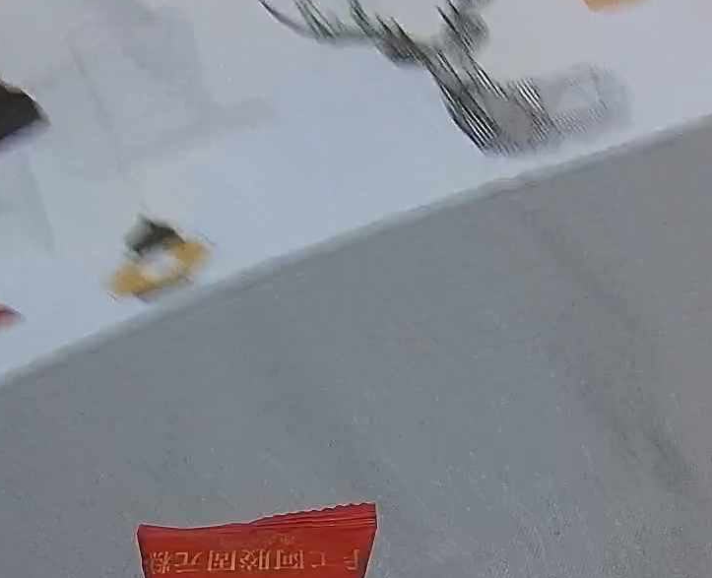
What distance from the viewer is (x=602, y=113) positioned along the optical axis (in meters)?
0.451

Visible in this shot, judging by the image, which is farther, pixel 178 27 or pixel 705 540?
pixel 178 27

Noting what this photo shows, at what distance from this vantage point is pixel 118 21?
465mm

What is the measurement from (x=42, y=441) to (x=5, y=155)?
0.229 m

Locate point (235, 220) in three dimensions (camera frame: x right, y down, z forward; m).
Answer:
(-0.070, -0.042, 0.431)

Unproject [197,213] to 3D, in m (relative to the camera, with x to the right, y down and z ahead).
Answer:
(-0.095, -0.048, 0.444)

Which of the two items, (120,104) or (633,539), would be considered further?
(120,104)

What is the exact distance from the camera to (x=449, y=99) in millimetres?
466

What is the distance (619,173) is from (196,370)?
0.261 meters

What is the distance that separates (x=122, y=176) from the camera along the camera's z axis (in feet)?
1.507

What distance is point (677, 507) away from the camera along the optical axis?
233mm

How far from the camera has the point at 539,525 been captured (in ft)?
0.785

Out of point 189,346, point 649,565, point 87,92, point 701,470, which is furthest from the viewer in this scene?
point 87,92

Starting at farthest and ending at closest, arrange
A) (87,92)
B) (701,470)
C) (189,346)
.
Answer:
(87,92) > (189,346) > (701,470)

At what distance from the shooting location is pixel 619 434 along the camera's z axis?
263 millimetres

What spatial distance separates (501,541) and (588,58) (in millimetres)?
363

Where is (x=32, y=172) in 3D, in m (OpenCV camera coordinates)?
(-0.210, -0.085, 0.455)

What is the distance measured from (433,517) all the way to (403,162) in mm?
246

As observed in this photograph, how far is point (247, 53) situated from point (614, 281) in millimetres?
280

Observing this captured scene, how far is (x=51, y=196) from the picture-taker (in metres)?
0.454

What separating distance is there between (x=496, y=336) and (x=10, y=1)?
1.295 feet

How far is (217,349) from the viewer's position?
351 millimetres
